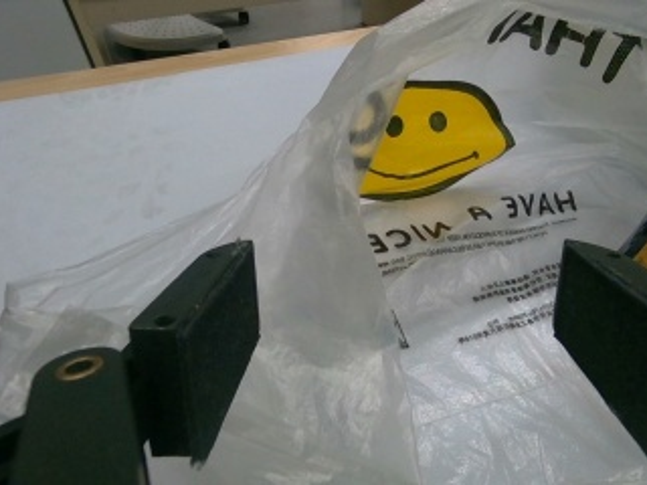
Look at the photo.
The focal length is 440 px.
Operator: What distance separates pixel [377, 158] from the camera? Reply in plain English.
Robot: 25.0 cm, roughly.
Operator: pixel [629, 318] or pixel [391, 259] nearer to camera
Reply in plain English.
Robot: Pixel [629, 318] is closer.
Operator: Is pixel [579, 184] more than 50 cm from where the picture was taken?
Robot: No
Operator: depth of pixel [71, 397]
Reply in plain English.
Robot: Around 6.1 cm.
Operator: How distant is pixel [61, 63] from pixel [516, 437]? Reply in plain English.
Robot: approx 143.6 cm
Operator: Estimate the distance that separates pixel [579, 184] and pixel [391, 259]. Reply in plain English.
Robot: Somewhere around 13.9 cm.
